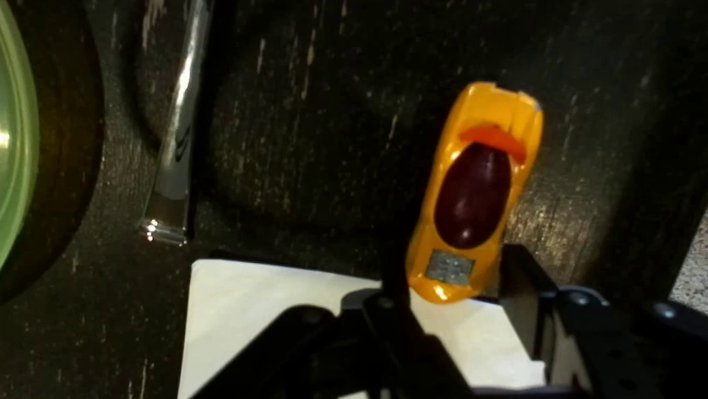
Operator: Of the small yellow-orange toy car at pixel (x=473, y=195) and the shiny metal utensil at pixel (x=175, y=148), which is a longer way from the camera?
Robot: the shiny metal utensil
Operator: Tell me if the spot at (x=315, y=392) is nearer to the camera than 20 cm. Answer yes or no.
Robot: yes
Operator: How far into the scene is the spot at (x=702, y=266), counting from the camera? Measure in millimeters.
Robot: roughly 637 mm
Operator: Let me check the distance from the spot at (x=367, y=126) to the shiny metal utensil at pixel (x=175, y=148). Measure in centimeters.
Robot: roughly 6.3 cm
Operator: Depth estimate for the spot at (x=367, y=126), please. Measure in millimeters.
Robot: roughly 166 mm
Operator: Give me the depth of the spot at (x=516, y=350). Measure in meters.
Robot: roughly 0.189 m
